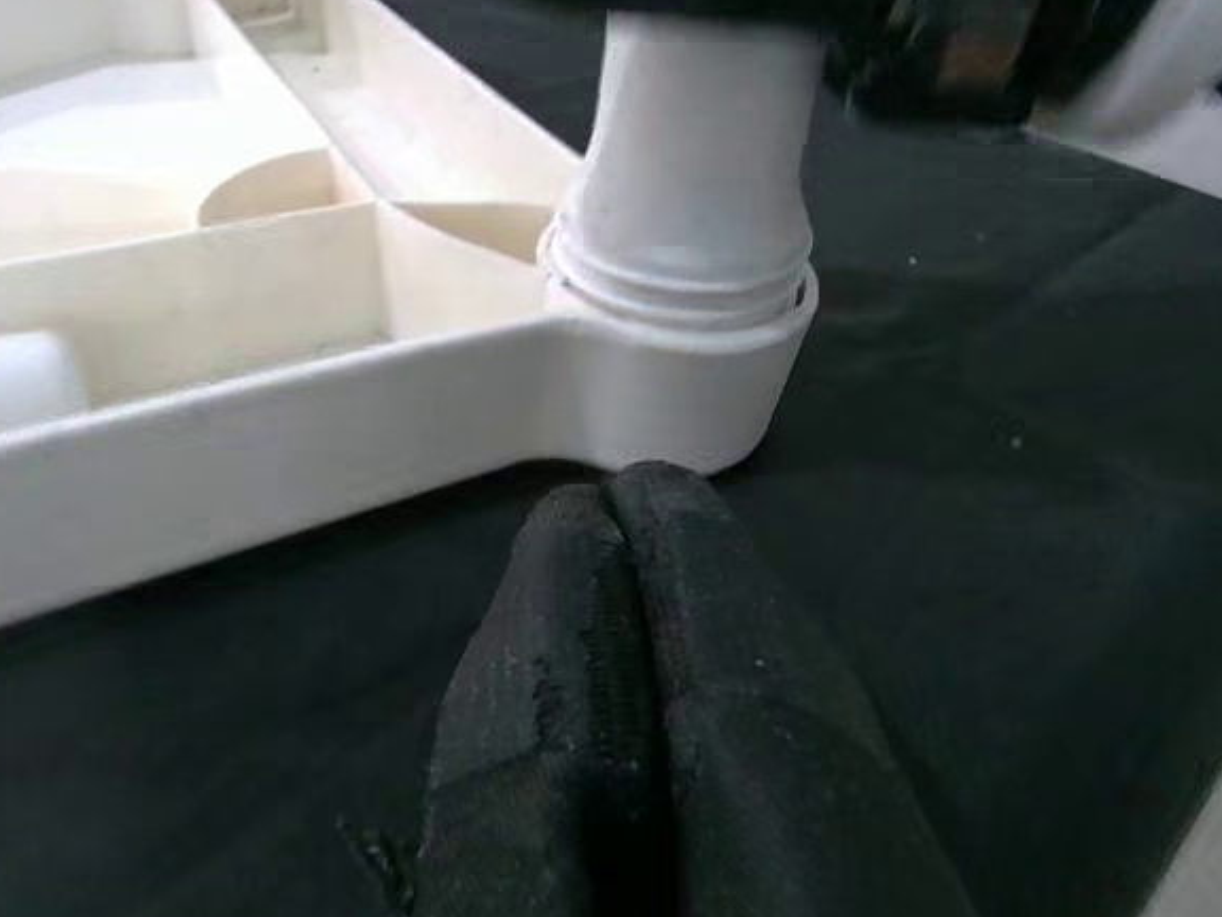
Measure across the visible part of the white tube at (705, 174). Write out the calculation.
True size ≈ 3.9 cm
Edge pixels: (583, 163), (799, 184)
Size in pixels = √((799 - 583)² + (184 - 163)²) = 217 px
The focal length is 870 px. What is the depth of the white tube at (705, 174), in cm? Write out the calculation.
Depth = focal length × true size / size in pixels = 870 × 3.9 / 217 = 15.6 cm
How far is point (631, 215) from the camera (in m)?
0.15
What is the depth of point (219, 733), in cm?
13.2
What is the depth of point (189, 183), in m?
0.19
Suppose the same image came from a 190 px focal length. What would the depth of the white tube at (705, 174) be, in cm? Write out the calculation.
Depth = focal length × true size / size in pixels = 190 × 3.9 / 217 = 3.4 cm
